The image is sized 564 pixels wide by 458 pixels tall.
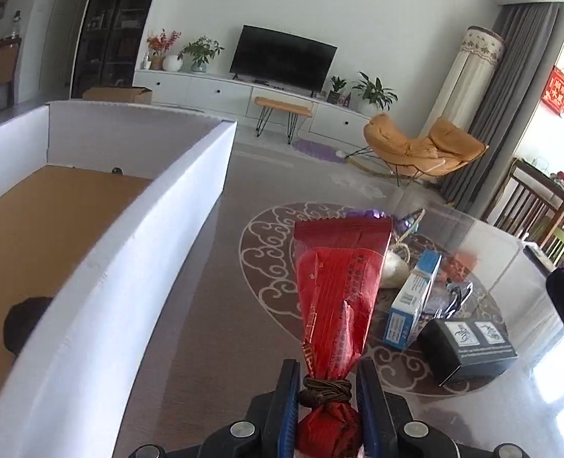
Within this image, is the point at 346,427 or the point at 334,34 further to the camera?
the point at 334,34

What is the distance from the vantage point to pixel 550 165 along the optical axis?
77.30 inches

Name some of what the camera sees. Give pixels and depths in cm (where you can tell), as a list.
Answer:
- brown cord (325, 389)
- red packet (340, 287): 11.7 cm
- white-walled box (127, 268): 14.8 cm

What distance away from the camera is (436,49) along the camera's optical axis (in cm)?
245.5

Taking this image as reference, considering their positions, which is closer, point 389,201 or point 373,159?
point 389,201

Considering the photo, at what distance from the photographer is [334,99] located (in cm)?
278.7

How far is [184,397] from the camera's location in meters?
0.174

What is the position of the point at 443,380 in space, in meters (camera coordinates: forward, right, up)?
(0.219, 0.137, -0.126)

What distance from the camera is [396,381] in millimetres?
220

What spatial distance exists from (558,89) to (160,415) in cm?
298.4

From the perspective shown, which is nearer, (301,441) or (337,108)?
(301,441)

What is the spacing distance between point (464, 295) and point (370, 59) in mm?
2870

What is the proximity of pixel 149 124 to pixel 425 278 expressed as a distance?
0.381 meters

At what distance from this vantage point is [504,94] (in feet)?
6.681

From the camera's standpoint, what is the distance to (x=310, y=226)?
14.4 centimetres

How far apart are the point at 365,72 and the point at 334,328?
305.7 cm

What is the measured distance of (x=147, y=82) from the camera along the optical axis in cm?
261.3

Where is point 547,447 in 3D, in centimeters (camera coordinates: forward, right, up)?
(16.6, 25.7, -20.2)
